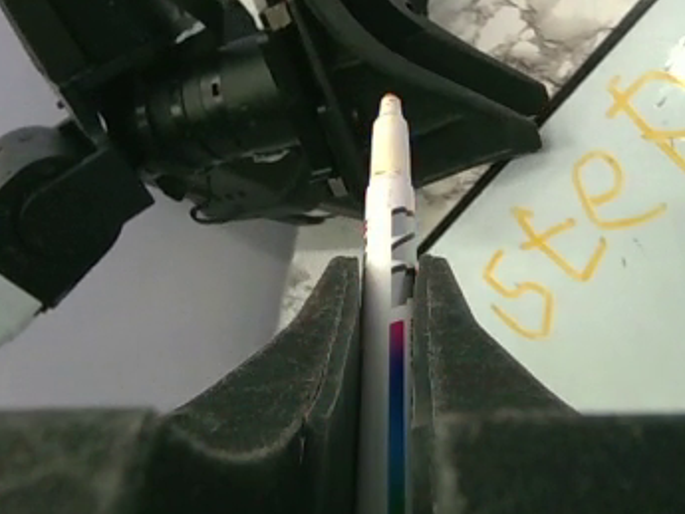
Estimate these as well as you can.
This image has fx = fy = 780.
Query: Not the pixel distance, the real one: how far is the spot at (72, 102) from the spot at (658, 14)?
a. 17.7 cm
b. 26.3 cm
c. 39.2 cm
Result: b
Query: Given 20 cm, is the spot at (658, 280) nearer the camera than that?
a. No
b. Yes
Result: a
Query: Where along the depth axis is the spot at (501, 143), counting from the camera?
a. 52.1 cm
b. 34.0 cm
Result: b
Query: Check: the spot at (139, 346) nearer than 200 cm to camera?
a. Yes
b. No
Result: a
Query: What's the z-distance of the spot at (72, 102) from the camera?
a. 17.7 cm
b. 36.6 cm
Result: b
